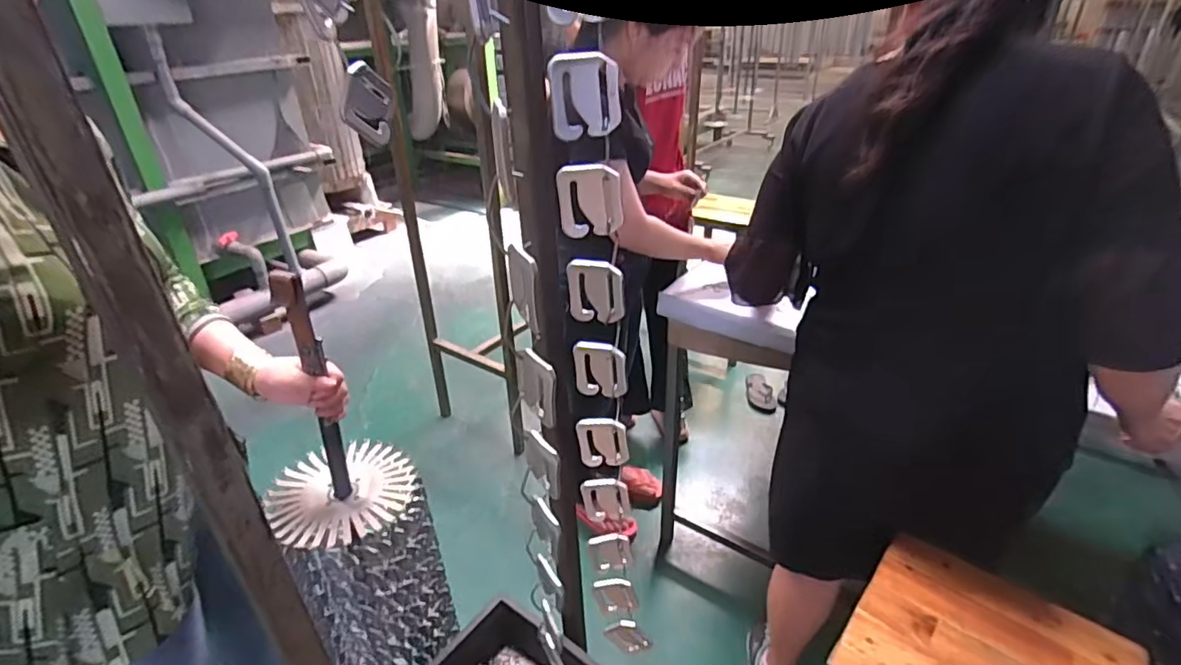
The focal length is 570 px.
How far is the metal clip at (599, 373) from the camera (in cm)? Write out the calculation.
Endpoints: (594, 341), (594, 396)
Real span ≈ 3.6 cm
Apparent span = 396 - 341 = 55 px
Distance = focal length · real span / apparent span = 570 · 3.6 / 55 = 37.3 cm
